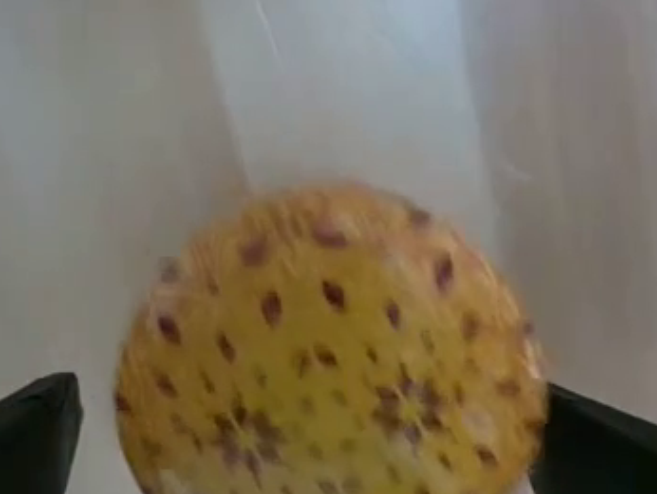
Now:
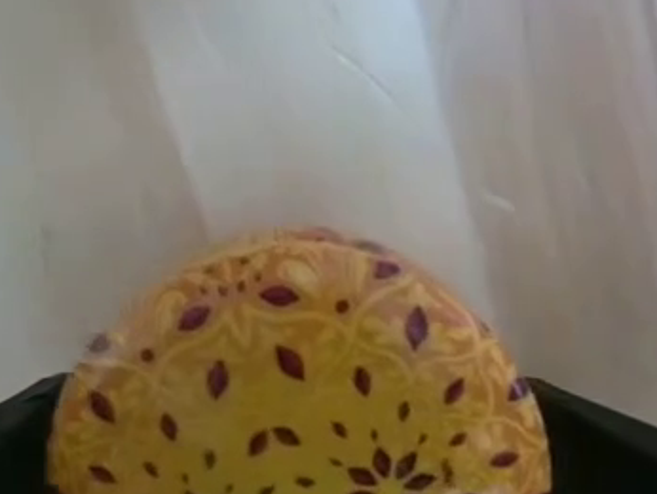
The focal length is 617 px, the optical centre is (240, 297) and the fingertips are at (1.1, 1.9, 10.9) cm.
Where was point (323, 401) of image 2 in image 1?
[360, 329]
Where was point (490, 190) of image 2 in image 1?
[508, 161]
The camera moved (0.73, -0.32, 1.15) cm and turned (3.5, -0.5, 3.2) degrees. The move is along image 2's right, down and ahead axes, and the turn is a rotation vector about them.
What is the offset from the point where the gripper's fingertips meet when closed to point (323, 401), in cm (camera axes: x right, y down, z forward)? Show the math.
Same point in image 1: (360, 329)
Lens distortion: small
Without the rotation = (360, 329) rotated by (-3.5, 0.5, -3.2) degrees = (369, 360)
Disparity in x = 369 - 323 = 46 px
Pixels from centre = 369 - 240 = 129 px
Depth = (focal length * move right - pixels from centre * move ahead) / disparity = (617 * 0.73 - 129 * 1.15) / 46 = (450.41 - 148.35) / 46 = 302.06 / 46 = 6.6 cm
Right of the camera = (x - centre x) * depth / focal length = (323 - 240) * 6.6 / 617 = 0.9 cm
Down from the camera = (y - centre y) * depth / focal length = (401 - 297) * 6.6 / 617 = 1.1 cm
Offset = (right, down, depth) - fingertips = (0.9, 1.1, 6.6) - (1.1, 1.9, 10.9) = (-0.2, -0.8, -4.3) cm
Would closing now pinch that exact spot? no
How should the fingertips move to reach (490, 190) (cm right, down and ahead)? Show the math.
Same point in image 1: (508, 161)
Lens distortion: small
Without the rotation = (508, 161) rotated by (-3.5, 0.5, -3.2) degrees = (504, 185)
Disparity in x = 504 - 490 = 14 px
Pixels from centre = 504 - 240 = 264 px
Depth = (focal length * move right - pixels from centre * move ahead) / disparity = (617 * 0.73 - 264 * 1.15) / 14 = (450.41 - 303.6) / 14 = 146.81 / 14 = 10.5 cm
Right of the camera = (x - centre x) * depth / focal length = (490 - 240) * 10.5 / 617 = 4.3 cm
Down from the camera = (y - centre y) * depth / focal length = (190 - 297) * 10.5 / 617 = -1.8 cm
Offset = (right, down, depth) - fingertips = (4.3, -1.8, 10.5) - (1.1, 1.9, 10.9) = (3.2, -3.7, -0.4) cm
Would closing now pinch that exact spot? no
